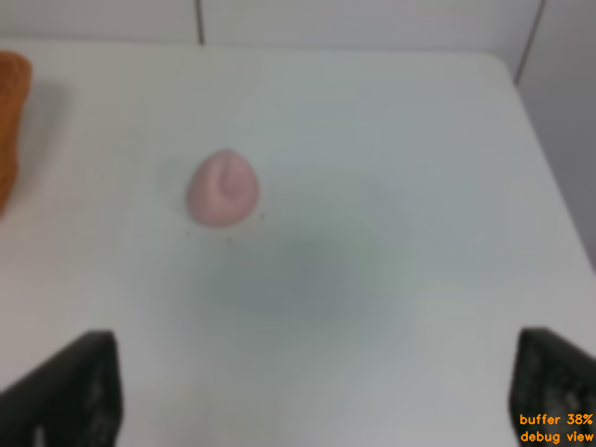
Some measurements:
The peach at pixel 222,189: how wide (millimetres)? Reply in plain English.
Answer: The peach at pixel 222,189: about 72 millimetres.
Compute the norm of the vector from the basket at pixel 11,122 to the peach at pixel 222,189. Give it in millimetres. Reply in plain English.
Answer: Around 199 millimetres.
